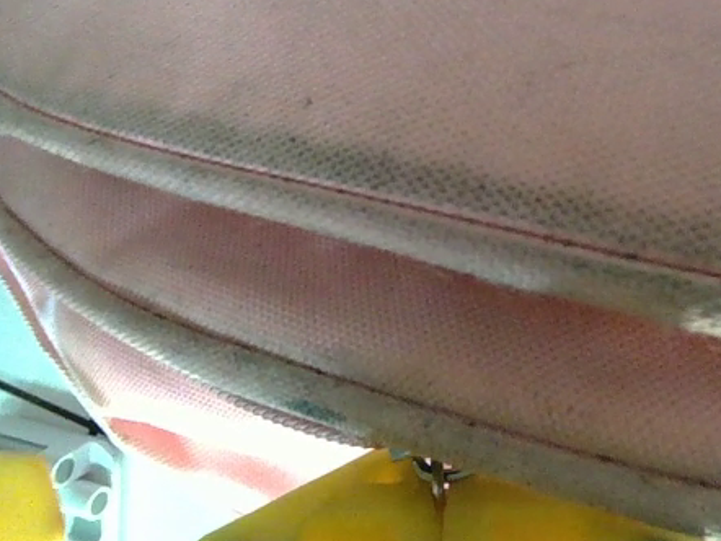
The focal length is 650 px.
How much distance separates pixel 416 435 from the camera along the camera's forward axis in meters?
0.071

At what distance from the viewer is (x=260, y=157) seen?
8.0cm

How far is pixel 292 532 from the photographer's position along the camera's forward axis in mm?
70

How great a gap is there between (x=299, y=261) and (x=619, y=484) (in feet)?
0.145

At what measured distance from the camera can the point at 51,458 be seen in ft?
0.816

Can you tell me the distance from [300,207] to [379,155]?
11 mm

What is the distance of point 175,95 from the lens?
0.288ft

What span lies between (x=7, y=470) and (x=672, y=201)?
11.5 centimetres

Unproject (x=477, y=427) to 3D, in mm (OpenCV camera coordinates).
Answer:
(13, 17, 70)

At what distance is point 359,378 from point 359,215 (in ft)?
0.061

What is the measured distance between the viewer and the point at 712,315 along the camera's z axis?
6.1 centimetres

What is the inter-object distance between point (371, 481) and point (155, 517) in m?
0.211

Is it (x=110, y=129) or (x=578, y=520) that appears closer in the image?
(x=578, y=520)

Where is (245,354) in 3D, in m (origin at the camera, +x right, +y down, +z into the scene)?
(-0.014, 0.010, 0.080)

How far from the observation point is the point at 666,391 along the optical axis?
0.214 feet

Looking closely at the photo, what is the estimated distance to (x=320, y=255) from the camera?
0.263 ft

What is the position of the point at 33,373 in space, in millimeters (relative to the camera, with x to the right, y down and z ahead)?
(-132, 42, 275)

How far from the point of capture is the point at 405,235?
71mm
